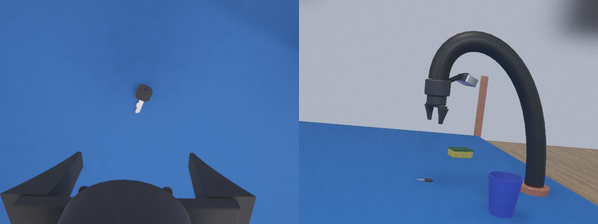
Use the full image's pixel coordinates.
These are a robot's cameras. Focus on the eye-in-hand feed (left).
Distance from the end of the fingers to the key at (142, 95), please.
6.7 in
